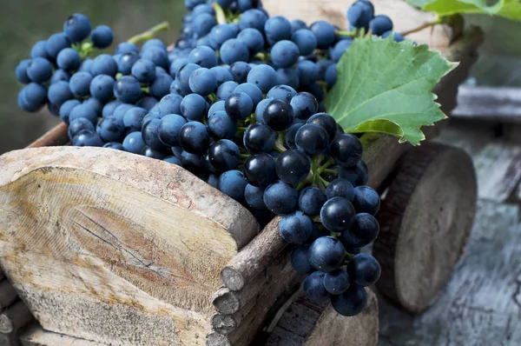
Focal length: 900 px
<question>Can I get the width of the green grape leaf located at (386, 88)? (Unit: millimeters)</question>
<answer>61</answer>
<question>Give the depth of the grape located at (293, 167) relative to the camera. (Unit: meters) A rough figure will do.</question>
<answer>0.33</answer>
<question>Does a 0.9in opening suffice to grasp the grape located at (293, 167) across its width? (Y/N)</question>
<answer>Y</answer>
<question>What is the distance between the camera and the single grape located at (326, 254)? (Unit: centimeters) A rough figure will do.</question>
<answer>33</answer>
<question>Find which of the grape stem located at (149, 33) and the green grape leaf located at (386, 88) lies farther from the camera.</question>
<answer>grape stem</answer>
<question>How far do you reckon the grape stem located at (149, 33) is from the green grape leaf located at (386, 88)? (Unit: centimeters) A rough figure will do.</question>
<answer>15</answer>
